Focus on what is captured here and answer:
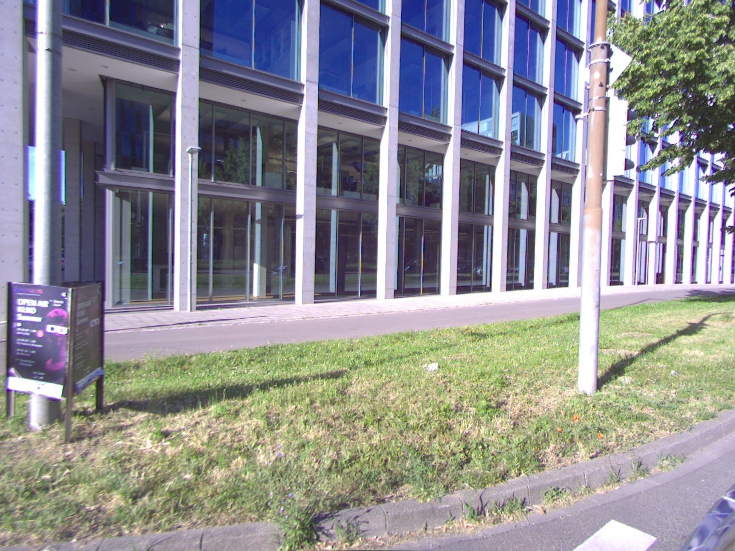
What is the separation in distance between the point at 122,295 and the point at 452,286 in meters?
13.4

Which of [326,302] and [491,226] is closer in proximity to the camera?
[326,302]

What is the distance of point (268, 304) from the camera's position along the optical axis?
15.4 metres

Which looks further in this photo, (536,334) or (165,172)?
(165,172)

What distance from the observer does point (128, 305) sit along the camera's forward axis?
1445 centimetres

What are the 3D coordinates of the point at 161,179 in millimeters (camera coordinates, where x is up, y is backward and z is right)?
(2981, -14718, -6652)

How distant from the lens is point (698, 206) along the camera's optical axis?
38.6m

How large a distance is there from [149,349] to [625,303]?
56.0 ft

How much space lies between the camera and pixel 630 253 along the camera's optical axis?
105 feet

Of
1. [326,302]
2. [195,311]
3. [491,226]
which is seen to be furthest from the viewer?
[491,226]

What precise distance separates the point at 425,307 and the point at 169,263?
28.3 ft

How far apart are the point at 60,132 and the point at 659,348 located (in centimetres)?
777

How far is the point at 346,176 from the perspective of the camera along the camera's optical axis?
2103cm

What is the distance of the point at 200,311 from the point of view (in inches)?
517

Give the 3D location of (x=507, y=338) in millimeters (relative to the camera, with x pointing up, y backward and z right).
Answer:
(-1165, -8771, 2690)

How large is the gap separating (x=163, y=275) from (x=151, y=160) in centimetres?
395

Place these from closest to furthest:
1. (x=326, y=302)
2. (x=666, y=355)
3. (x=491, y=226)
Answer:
(x=666, y=355)
(x=326, y=302)
(x=491, y=226)

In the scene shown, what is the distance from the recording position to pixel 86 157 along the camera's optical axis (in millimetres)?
21779

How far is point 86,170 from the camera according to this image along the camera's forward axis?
71.5 ft

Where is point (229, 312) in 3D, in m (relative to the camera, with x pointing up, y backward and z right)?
(-1.01, -13.12, -3.96)

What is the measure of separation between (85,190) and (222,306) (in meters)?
12.3

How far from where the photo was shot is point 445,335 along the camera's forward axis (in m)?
9.98
